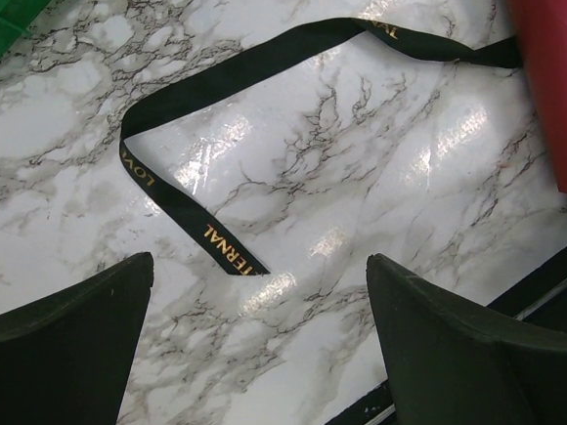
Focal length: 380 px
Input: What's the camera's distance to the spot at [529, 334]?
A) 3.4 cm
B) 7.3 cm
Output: B
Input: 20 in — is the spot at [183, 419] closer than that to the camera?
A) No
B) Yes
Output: B
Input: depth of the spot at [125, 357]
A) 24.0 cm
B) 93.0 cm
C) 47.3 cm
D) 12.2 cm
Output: D
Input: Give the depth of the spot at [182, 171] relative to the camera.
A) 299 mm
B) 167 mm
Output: A
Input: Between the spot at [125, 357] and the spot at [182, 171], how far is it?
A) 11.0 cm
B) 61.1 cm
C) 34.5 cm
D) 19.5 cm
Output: D
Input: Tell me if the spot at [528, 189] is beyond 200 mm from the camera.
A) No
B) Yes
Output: B
